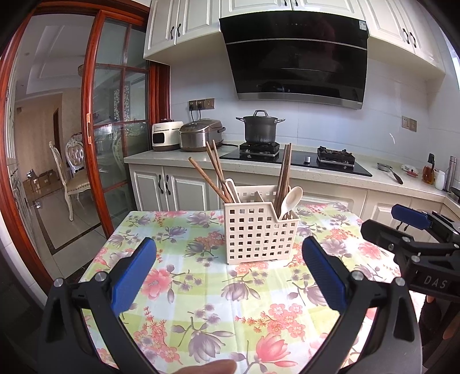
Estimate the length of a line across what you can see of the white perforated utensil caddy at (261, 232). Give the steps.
Physical size ≈ 16.0 cm
Edges: (260, 185), (263, 260)
Size in pixels = √((263 - 260)² + (260 - 185)²) = 75 px
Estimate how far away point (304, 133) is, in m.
1.17
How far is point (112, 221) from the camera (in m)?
1.27
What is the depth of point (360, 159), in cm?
100.6
